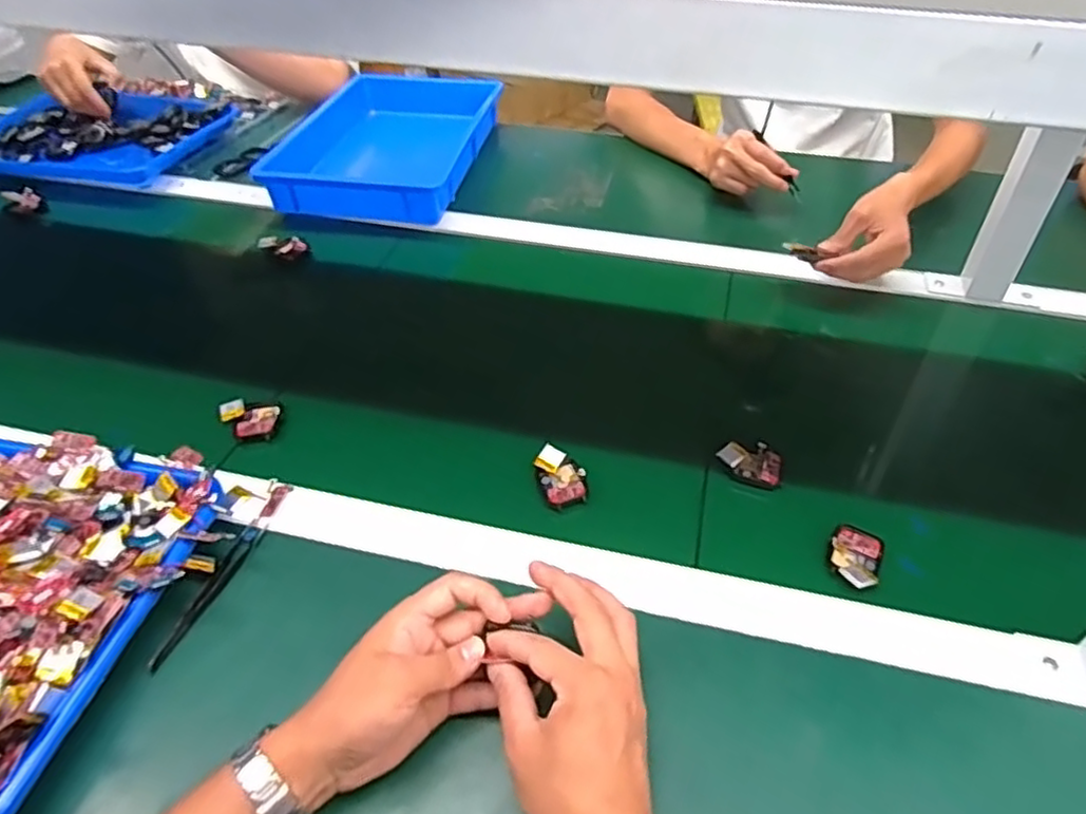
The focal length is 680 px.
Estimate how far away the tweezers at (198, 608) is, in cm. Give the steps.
Edges: (257, 527), (149, 671)
Actual size parallel to the image plane ≈ 13.1 cm
Size in the image = √((257 − 149)² + (671 − 527)²) = 180 px
Distance = focal length × actual size / size in the image = 680 × 13.1 / 180 = 49.5 cm
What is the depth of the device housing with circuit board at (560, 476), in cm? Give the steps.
Edges: (553, 445), (553, 509)
Actual size parallel to the image plane ≈ 5.5 cm
Size in the image = 509 − 445 = 64 px
Distance = focal length × actual size / size in the image = 680 × 5.5 / 64 = 58.4 cm
